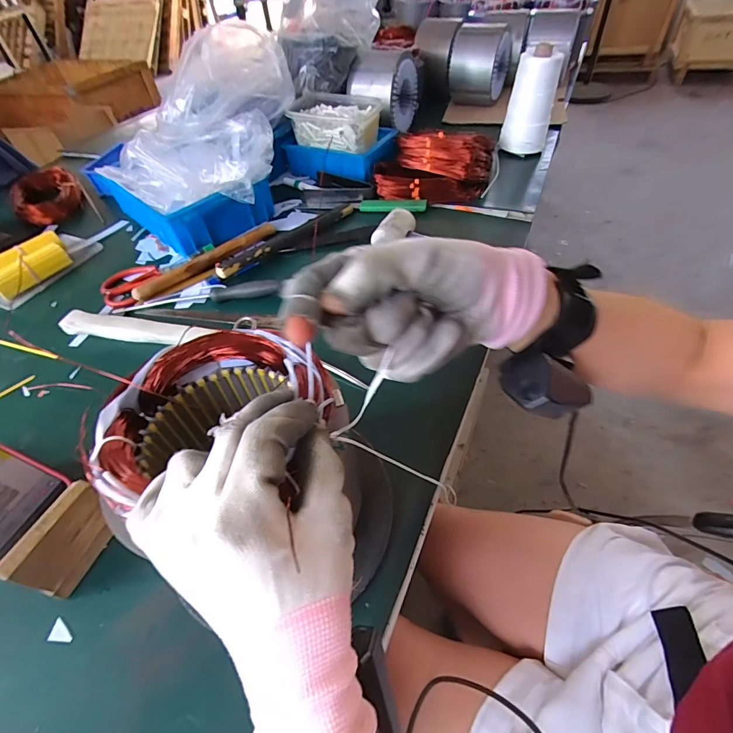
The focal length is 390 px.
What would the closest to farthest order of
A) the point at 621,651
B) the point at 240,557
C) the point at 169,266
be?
1. the point at 240,557
2. the point at 621,651
3. the point at 169,266

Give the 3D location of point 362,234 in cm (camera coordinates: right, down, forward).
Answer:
(-0.7, -21.3, 63.3)

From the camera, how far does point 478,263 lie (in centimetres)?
20.2

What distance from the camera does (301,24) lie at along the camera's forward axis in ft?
2.433

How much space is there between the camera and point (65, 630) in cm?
31.5

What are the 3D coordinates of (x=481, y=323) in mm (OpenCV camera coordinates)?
(65, -24, 221)

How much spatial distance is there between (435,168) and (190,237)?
424 mm

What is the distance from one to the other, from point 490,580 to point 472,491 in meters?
0.645

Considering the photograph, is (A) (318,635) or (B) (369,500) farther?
(B) (369,500)

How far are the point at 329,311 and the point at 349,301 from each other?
0.037ft

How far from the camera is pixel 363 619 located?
0.305 m

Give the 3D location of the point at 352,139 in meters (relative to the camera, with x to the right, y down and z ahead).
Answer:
(-0.026, -0.404, 0.702)

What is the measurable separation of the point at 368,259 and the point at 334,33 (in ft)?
2.632

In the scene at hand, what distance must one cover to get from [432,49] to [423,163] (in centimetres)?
48.8

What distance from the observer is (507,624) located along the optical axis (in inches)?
18.58

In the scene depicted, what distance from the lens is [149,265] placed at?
631mm

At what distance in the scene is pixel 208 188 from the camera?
0.601 m

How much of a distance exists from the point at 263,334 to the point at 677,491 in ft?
4.041

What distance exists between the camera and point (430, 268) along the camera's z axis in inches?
7.40

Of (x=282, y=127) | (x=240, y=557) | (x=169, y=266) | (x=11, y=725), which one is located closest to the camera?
(x=240, y=557)

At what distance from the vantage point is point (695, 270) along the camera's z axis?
1.587m

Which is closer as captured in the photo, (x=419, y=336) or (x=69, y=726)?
(x=419, y=336)

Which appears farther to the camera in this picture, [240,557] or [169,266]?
[169,266]
